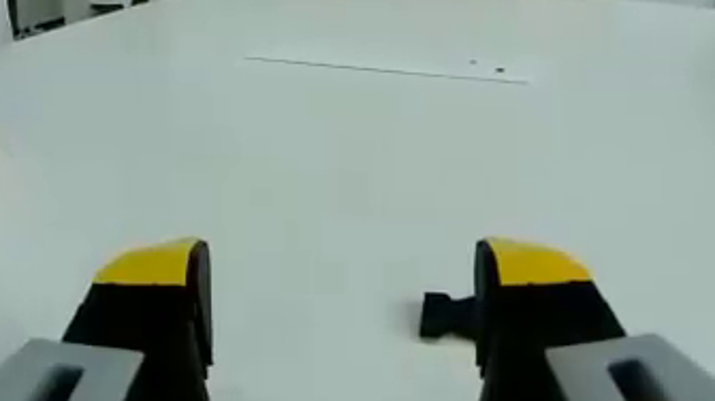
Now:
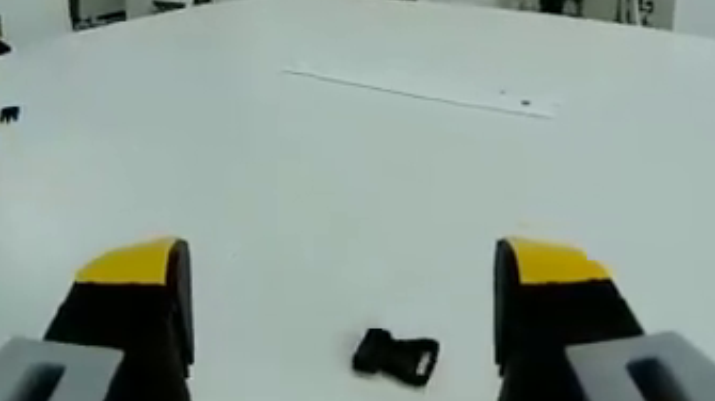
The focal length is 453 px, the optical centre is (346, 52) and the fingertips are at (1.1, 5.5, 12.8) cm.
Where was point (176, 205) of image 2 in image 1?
[163, 201]
